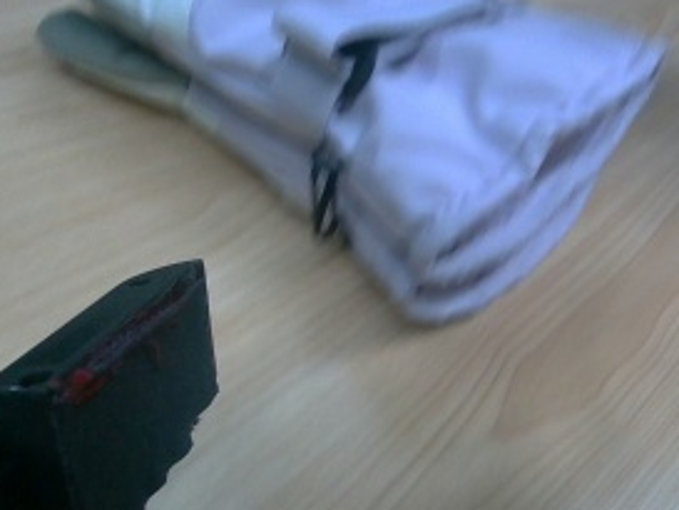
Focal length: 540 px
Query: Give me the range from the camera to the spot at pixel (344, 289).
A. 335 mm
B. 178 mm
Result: B
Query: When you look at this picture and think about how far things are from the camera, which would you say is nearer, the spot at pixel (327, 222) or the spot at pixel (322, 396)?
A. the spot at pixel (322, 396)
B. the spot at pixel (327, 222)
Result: A
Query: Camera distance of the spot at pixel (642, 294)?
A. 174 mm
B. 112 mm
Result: A
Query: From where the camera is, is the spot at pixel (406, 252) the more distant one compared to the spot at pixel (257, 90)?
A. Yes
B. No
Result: B
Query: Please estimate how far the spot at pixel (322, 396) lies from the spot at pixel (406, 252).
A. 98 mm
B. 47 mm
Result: B
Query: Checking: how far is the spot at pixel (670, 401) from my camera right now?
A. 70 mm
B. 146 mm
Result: B
